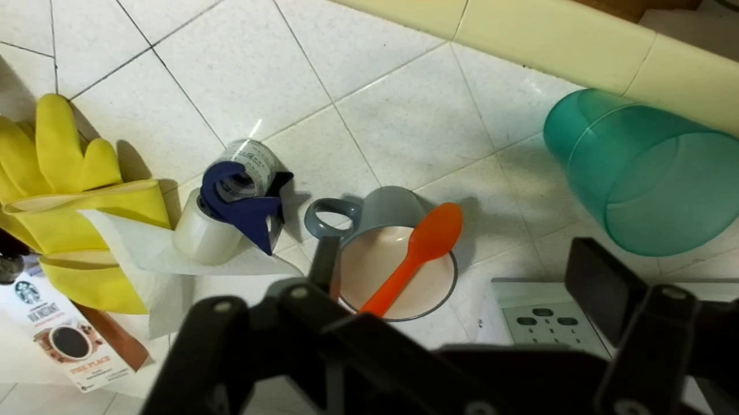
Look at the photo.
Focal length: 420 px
I'm trying to tell which is farther from the camera, the orange spoon seen at (x=437, y=233) or the microwave seen at (x=540, y=331).
A: the microwave B: the orange spoon
=> A
The tape dispenser seen at (x=246, y=213) is how far from the camera?
A: 14 inches B: 9 inches
=> A
What distance is there between the orange spoon seen at (x=437, y=233) and the microwave seen at (x=540, y=331)?
A: 1 inch B: 3 inches C: 6 inches D: 2 inches
=> C
From this vantage point, how far off is the spot at (x=522, y=96)?
A: 7 inches B: 14 inches C: 30 inches
=> B
What's the camera depth reading for the spot at (x=701, y=171)?
A: 11 inches B: 23 inches C: 5 inches
=> A
What's the depth of the spot at (x=341, y=127) in this frame?
A: 21 inches B: 30 inches C: 15 inches
=> C
